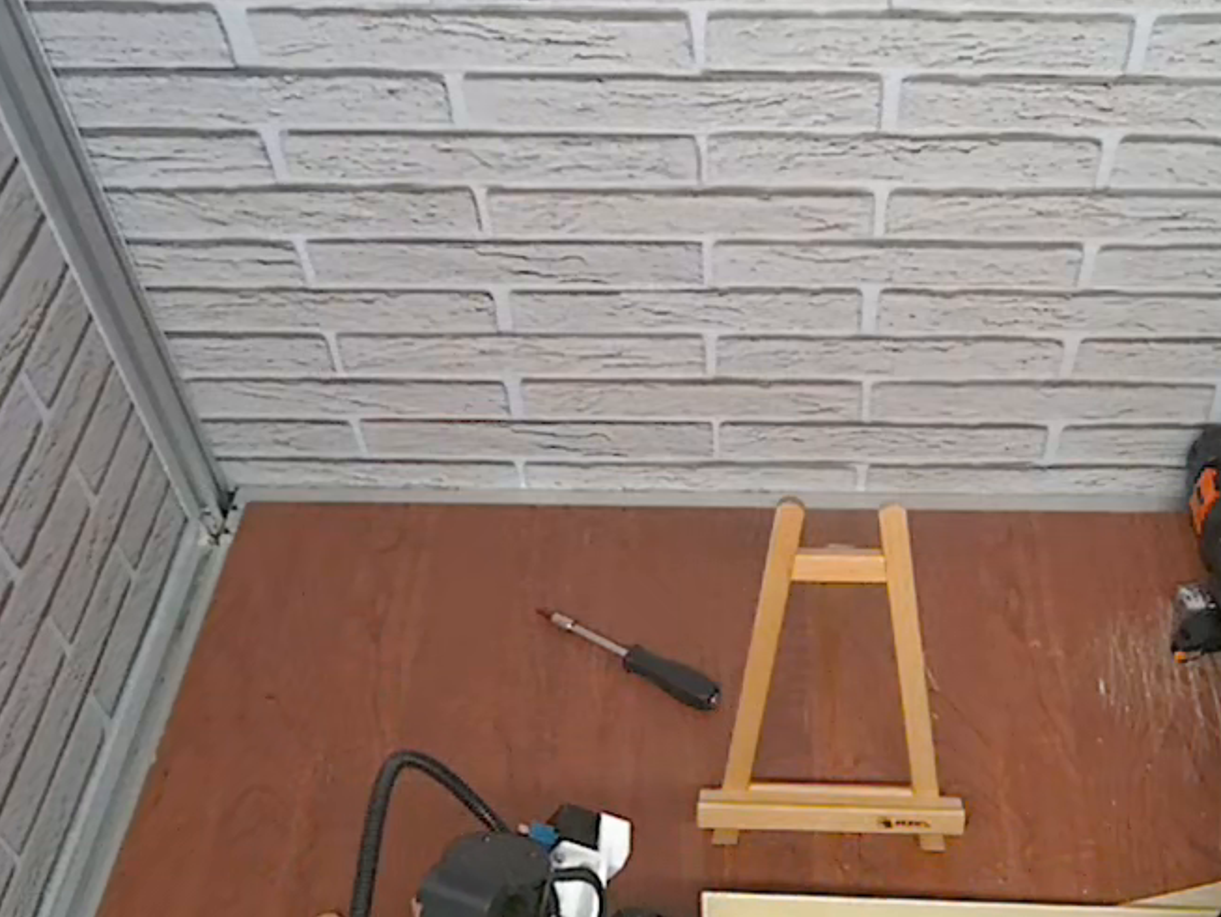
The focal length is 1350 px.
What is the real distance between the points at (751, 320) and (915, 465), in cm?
21.8
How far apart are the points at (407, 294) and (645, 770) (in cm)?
43.6
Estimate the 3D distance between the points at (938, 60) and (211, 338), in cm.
64.0
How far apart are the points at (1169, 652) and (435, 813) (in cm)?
62.1
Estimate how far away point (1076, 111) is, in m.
0.98
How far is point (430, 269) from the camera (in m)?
1.10
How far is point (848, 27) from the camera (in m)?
0.93
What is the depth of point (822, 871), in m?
1.00
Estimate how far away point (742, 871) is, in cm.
99.6
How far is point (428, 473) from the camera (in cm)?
125.5
